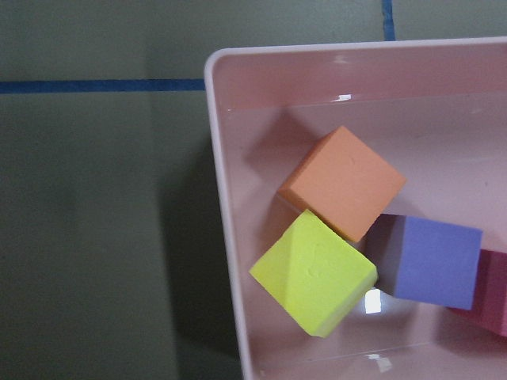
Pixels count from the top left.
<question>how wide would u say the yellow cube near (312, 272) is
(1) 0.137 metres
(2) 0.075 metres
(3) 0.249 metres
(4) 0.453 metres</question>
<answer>(2)</answer>
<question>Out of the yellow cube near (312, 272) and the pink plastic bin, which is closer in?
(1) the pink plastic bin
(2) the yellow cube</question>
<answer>(2)</answer>
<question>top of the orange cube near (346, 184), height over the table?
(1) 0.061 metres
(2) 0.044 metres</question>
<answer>(1)</answer>
